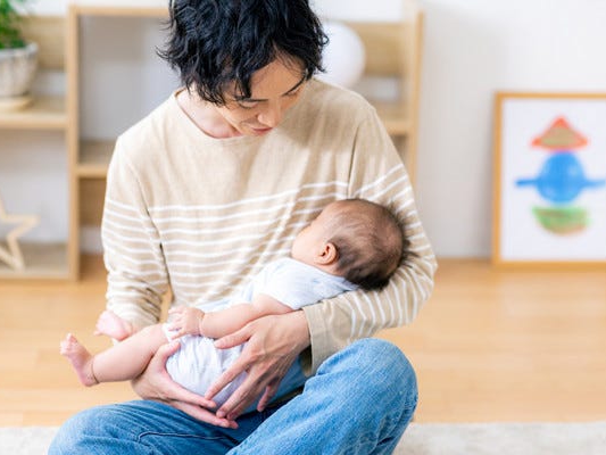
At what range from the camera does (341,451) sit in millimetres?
1574

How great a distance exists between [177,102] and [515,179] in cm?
182

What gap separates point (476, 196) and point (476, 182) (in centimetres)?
5

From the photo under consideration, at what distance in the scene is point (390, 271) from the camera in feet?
5.91

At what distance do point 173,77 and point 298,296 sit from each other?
164 centimetres

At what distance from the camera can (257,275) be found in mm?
1829

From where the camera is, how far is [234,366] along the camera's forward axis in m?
1.68

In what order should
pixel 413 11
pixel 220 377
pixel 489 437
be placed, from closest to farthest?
pixel 220 377, pixel 489 437, pixel 413 11

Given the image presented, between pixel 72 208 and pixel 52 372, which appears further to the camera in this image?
pixel 72 208

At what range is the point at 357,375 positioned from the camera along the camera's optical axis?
159cm

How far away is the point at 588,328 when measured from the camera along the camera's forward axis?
2.95 meters

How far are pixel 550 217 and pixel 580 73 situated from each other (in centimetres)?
47

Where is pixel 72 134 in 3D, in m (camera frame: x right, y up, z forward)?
(-0.66, 0.26, 3.03)

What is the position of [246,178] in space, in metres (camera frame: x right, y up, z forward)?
(-0.10, 0.08, 1.82)

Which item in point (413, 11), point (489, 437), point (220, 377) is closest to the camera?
point (220, 377)

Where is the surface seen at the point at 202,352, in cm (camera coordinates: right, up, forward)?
(-16, -20, 172)

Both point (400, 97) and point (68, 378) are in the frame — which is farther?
point (400, 97)

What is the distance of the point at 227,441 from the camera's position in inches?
69.4

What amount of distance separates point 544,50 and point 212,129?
6.02ft

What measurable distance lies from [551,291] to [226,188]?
168cm

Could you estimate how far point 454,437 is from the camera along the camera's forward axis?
232 cm

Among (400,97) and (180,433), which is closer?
(180,433)

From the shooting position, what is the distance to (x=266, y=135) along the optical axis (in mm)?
1806
